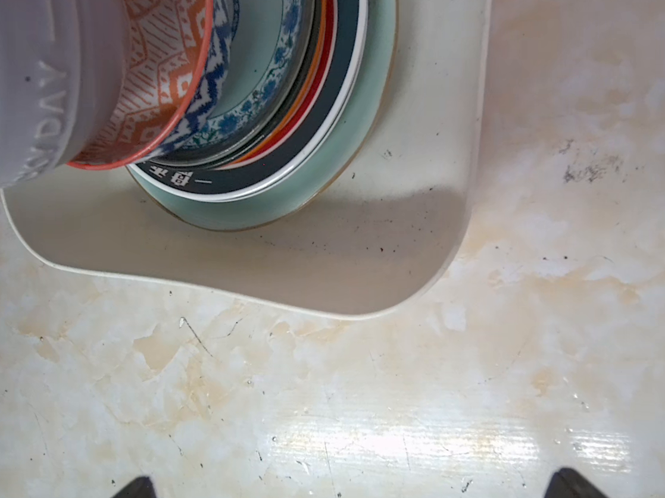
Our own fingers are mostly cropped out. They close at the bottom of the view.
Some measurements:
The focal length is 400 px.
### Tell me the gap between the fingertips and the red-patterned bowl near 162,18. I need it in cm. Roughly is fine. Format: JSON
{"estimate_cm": 17}

